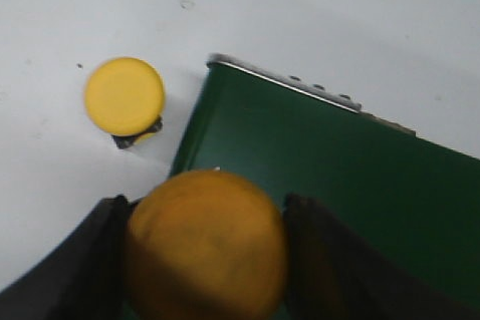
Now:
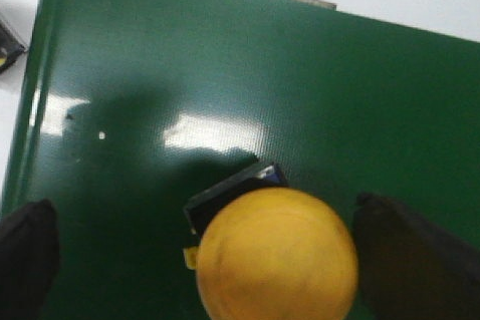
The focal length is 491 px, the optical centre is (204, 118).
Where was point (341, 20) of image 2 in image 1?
[417, 145]
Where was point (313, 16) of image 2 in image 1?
[397, 139]
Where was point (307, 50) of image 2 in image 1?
[390, 163]
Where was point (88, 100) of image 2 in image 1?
hidden
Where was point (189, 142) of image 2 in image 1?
hidden
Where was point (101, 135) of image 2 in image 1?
hidden
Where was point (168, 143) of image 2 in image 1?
hidden
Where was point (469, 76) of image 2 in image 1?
out of view
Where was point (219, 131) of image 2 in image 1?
hidden
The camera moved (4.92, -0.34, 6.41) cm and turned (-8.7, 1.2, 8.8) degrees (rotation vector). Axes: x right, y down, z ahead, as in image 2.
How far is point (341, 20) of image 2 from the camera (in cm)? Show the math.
Same point in image 1: (417, 145)
Lens distortion: small
Corrected for the turn = (417, 145) rotated by (8.7, -1.2, -8.8) degrees = (402, 38)
Parallax in x = 402 - 341 = 61 px
Pixels from centre = 402 - 204 = 198 px
Depth = (focal length × move right - pixels from centre × move ahead) / parallax = (491 × 4.92 - 198 × 6.41) / 61 = (2415.72 - 1269.18) / 61 = 1146.54 / 61 = 18.8 cm
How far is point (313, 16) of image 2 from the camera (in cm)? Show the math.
Same point in image 1: (397, 139)
Lens distortion: small
Corrected for the turn = (397, 139) rotated by (8.7, -1.2, -8.8) degrees = (382, 35)
Parallax in x = 382 - 313 = 69 px
Pixels from centre = 382 - 204 = 178 px
Depth = (focal length × move right - pixels from centre × move ahead) / parallax = (491 × 4.92 - 178 × 6.41) / 69 = (2415.72 - 1140.98) / 69 = 1274.74 / 69 = 18.5 cm
